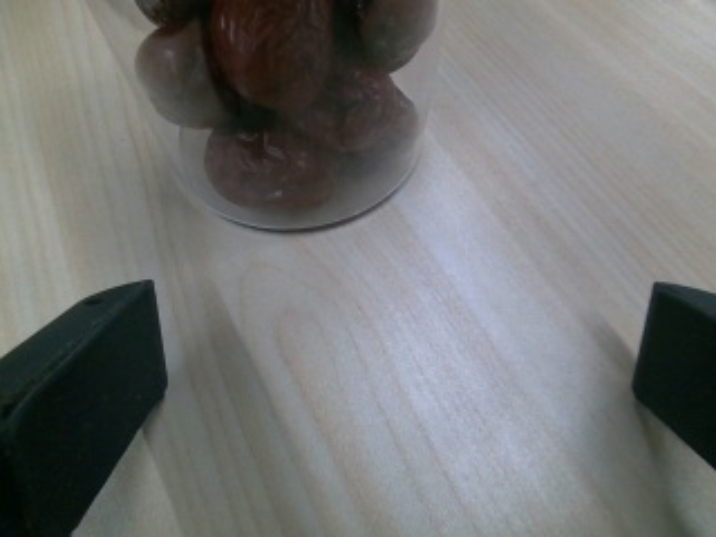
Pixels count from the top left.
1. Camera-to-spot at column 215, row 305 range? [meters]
0.103 m.
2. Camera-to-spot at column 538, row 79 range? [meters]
0.135 m.
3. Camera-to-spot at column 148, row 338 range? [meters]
0.077 m.
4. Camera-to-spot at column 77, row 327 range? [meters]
0.064 m.
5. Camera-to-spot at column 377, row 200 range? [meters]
0.112 m.
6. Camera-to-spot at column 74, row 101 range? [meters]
0.130 m.
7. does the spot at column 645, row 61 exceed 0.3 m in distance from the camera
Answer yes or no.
No.
